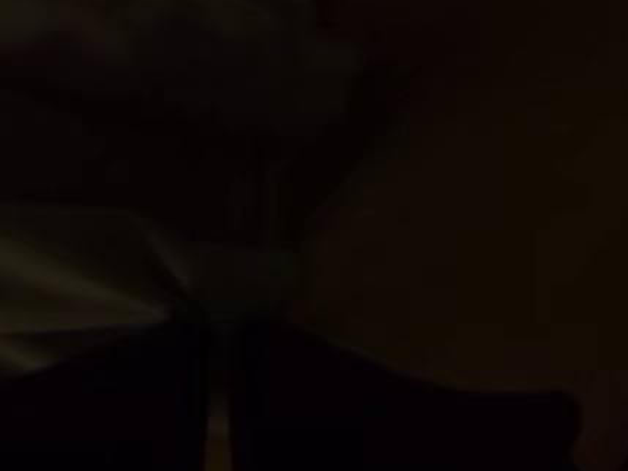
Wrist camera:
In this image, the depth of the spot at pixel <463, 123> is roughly 17.6 cm.
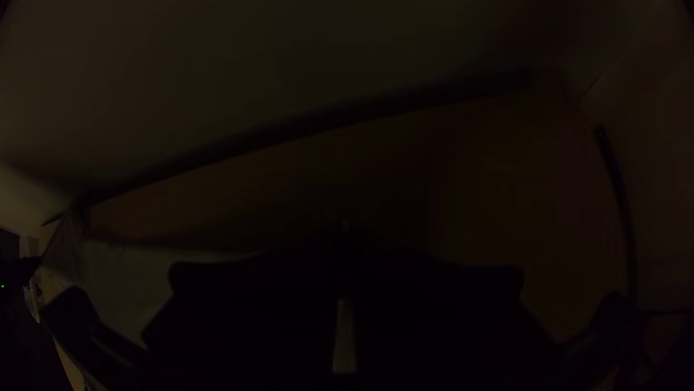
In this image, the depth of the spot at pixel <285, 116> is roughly 22.1 cm.
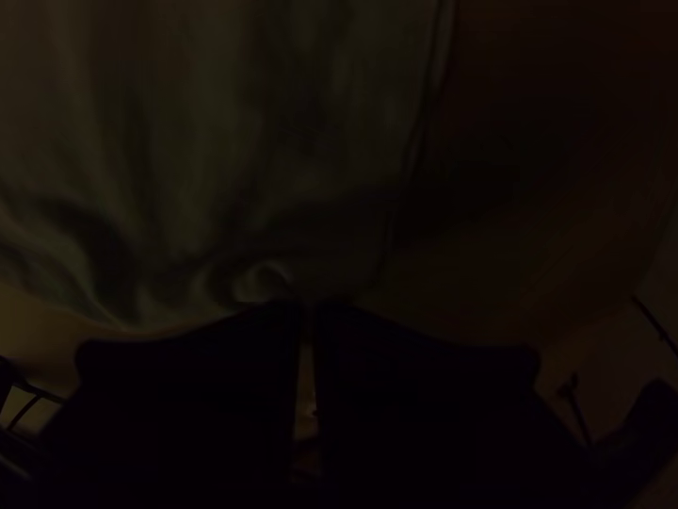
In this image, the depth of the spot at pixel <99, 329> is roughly 11.8 cm.
